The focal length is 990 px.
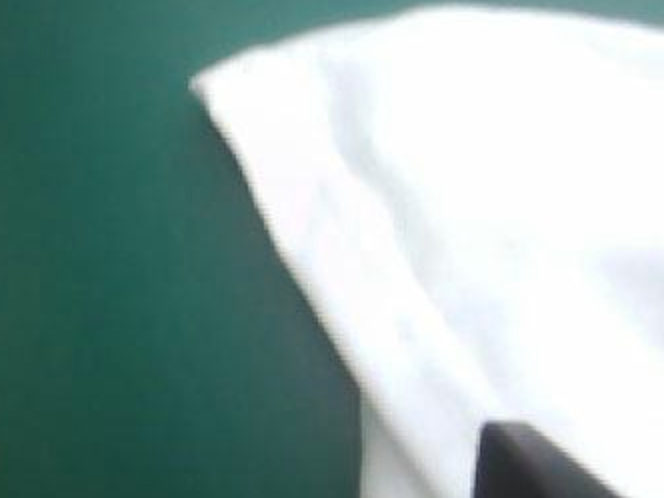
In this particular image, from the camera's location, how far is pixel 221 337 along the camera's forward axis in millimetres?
222

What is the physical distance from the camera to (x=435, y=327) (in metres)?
0.217

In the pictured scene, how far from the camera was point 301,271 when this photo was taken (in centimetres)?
22.4

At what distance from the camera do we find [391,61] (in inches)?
9.30

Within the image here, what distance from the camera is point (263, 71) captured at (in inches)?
9.42

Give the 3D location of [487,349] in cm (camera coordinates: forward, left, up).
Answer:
(21.5, -3.2, -2.1)

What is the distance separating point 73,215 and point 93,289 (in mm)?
20

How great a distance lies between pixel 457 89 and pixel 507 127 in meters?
0.015

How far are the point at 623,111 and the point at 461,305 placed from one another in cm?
5.7

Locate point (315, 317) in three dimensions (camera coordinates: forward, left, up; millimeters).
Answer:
(221, 4, -15)

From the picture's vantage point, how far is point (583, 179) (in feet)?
0.733

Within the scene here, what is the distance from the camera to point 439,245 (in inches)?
8.75

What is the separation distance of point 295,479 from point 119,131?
3.70 inches

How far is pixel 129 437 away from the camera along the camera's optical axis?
0.717 feet

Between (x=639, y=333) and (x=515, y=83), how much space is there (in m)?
0.062

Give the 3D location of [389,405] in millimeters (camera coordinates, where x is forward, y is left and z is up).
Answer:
(213, -12, -33)

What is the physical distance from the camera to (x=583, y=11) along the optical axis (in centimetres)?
23.3

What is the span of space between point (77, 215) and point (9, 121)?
0.108 feet
